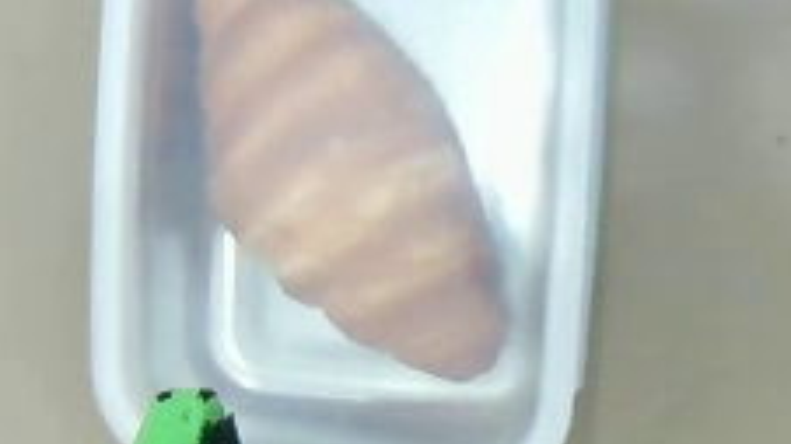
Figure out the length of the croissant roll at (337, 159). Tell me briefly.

Estimated 12.9cm.

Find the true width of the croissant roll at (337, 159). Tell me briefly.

Just about 7.1cm.

